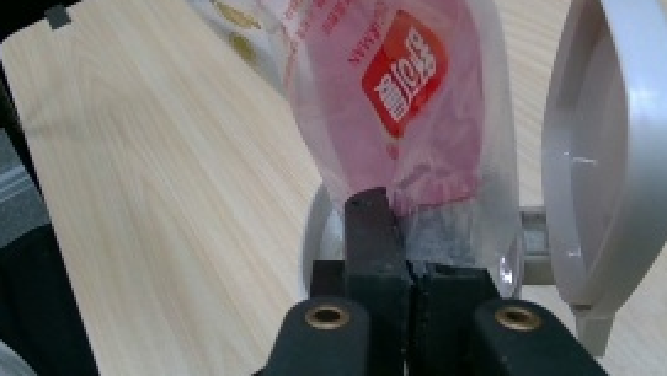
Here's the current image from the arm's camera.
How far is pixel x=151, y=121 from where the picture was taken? 17 in
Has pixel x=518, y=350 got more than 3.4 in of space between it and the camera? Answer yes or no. no
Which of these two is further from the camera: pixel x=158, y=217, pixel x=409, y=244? pixel x=158, y=217
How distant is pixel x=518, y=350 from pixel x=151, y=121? 16 in
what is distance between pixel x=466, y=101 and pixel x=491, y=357 2 in
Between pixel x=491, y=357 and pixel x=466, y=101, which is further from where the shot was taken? pixel x=466, y=101
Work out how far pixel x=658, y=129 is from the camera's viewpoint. 4 in
